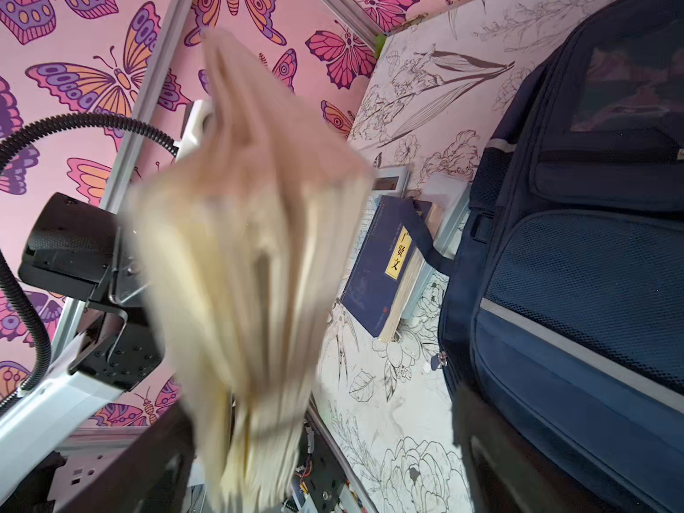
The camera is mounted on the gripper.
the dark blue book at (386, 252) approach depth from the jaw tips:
12.9 in
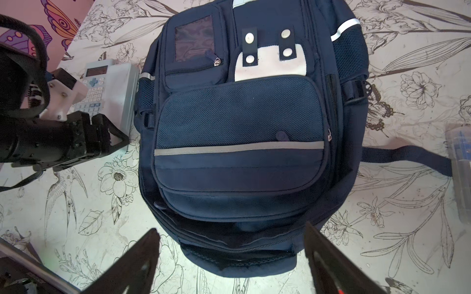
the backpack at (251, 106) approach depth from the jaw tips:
6.9 in
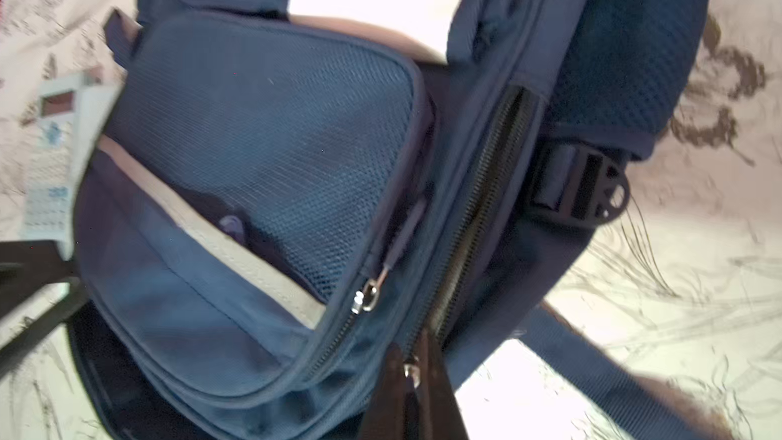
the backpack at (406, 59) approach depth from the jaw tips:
3.2 in
